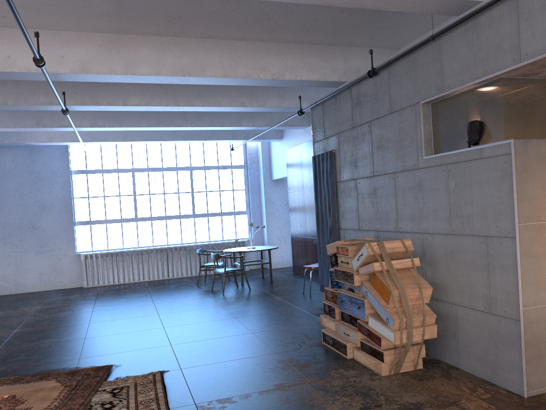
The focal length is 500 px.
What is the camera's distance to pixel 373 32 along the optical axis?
6697mm

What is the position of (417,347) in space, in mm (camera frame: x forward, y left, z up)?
(4866, -1437, -1411)

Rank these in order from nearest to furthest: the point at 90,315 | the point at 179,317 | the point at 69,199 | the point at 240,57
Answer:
the point at 240,57
the point at 179,317
the point at 90,315
the point at 69,199

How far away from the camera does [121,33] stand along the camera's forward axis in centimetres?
630

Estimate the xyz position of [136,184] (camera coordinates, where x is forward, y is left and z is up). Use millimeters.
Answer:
(13603, 3645, 546)

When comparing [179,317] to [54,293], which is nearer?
[179,317]

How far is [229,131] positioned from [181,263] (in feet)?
12.5

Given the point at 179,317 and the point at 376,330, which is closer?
the point at 376,330

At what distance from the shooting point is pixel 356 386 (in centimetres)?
457

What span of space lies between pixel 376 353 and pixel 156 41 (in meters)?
4.61

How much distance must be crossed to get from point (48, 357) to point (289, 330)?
309 centimetres

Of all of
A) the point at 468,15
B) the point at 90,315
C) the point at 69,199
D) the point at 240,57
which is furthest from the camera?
the point at 69,199

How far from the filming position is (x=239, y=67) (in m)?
6.77

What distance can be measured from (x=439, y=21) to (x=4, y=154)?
35.3ft

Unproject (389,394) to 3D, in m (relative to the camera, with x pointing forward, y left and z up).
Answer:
(4.31, -1.03, -1.67)

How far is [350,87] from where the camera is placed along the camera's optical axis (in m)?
6.80

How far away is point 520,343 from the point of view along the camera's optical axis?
13.2 ft

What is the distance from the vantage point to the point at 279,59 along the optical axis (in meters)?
6.93

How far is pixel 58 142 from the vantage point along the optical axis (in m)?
11.5

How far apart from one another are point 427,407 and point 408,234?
2102 mm

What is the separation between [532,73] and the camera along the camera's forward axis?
13.7ft

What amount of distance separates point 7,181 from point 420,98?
10944 millimetres
